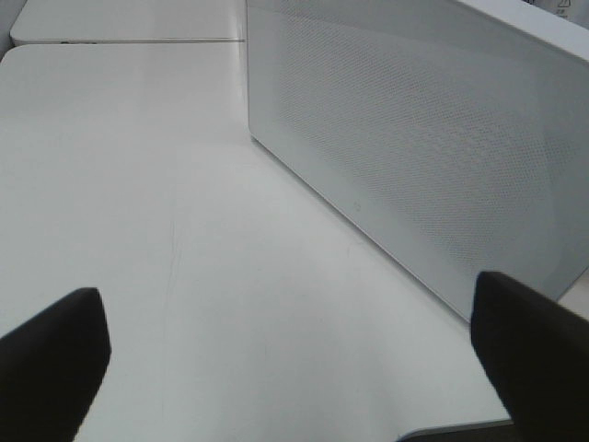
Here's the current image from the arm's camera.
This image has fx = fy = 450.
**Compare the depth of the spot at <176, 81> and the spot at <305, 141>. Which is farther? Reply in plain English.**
The spot at <176, 81> is further away.

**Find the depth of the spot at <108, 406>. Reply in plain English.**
Depth: 33.9 centimeters.

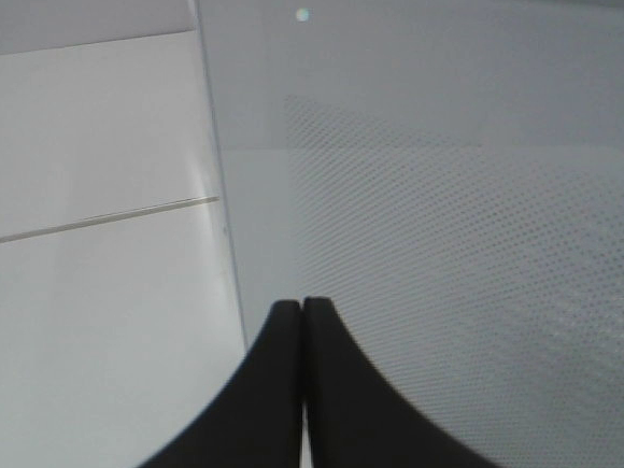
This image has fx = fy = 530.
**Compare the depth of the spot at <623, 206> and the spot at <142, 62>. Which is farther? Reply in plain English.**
The spot at <142, 62> is further away.

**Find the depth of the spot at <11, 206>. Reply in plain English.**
Depth: 55.4 centimeters.

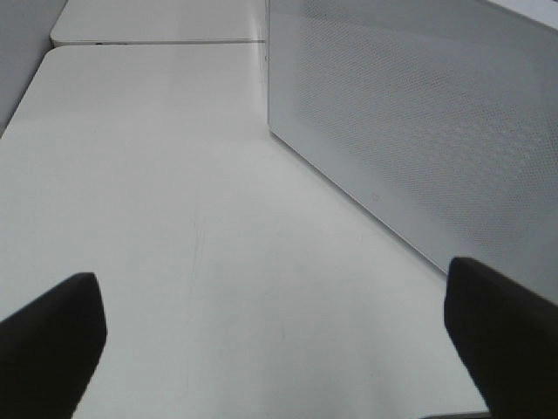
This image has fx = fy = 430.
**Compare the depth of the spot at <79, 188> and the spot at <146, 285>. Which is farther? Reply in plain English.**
The spot at <79, 188> is further away.

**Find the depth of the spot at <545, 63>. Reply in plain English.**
Depth: 24.4 centimeters.

